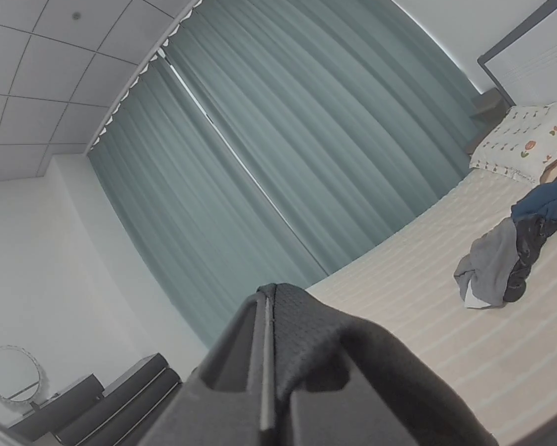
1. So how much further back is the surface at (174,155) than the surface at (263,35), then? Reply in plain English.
About 0.54 m further away.
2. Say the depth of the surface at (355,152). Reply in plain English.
Estimated at 1.71 m.
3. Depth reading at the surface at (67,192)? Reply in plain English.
That's 2.25 m.
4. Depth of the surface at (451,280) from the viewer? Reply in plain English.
It's 0.76 m away.
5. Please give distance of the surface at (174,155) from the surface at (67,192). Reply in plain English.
They're about 1.34 m apart.
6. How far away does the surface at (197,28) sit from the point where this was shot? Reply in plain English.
Maybe 1.79 m.
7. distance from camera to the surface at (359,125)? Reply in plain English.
Its depth is about 1.65 m.
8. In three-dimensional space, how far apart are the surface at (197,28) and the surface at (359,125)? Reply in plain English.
Somewhere around 1.67 m.
